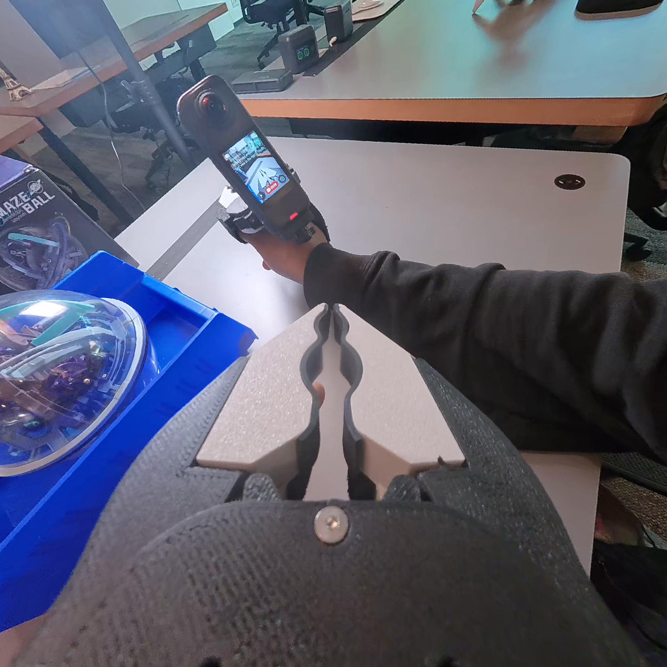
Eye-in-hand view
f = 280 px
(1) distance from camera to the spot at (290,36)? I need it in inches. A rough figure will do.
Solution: I'd estimate 23 in.
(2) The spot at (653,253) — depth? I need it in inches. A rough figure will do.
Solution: About 43 in from the camera.
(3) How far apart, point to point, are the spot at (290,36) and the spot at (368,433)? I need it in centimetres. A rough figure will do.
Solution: approx 82 cm
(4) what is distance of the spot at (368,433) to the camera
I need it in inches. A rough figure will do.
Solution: Close to 3 in.
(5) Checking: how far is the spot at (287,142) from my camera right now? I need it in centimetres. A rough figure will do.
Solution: Around 61 cm.
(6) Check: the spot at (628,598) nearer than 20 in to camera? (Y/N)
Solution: Y.
